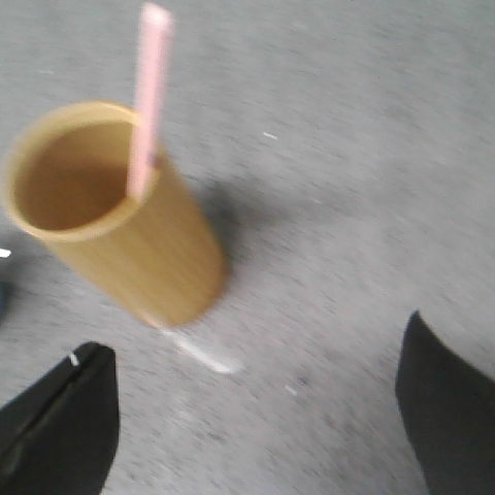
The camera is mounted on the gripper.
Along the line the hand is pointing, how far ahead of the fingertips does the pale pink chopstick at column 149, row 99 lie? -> 11.4 centimetres
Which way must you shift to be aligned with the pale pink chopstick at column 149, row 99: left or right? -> Left
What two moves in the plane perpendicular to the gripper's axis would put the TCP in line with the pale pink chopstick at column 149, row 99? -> Left: 4.2 centimetres, up: 5.0 centimetres
